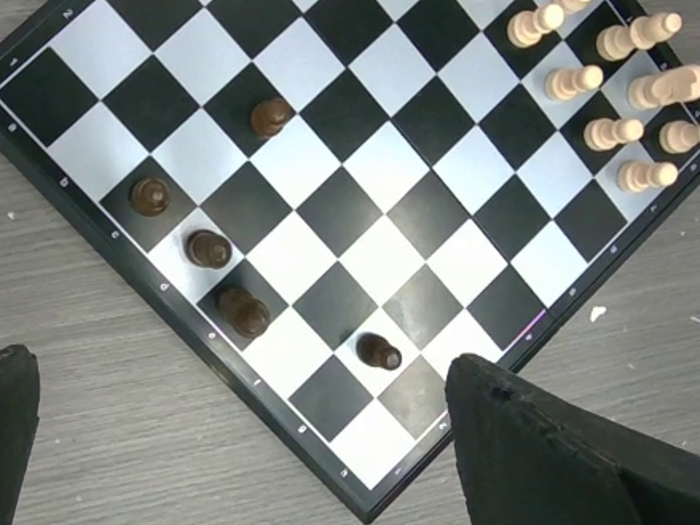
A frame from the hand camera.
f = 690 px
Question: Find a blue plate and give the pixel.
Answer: Not in view.

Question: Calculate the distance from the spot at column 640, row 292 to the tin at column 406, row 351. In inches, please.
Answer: Tin not found.

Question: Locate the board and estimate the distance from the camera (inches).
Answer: column 326, row 131, 12.8 inches

